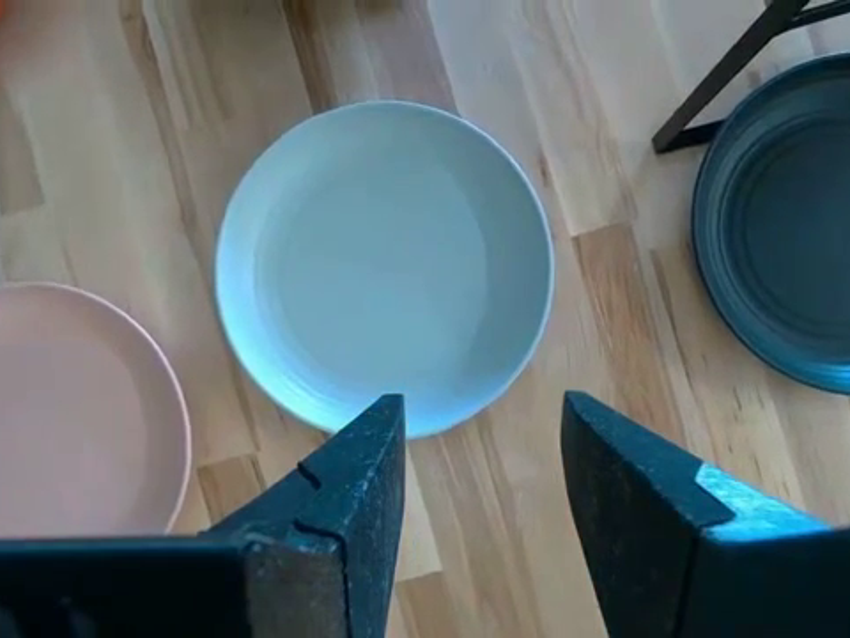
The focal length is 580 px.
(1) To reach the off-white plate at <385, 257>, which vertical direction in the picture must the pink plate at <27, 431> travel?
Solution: up
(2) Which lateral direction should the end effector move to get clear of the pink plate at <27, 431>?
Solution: right
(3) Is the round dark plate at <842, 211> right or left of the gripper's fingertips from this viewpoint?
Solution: right
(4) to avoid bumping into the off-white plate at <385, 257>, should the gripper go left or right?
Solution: right
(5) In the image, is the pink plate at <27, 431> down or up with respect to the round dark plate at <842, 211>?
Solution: down
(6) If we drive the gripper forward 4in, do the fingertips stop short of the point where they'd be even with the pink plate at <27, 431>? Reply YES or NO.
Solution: YES
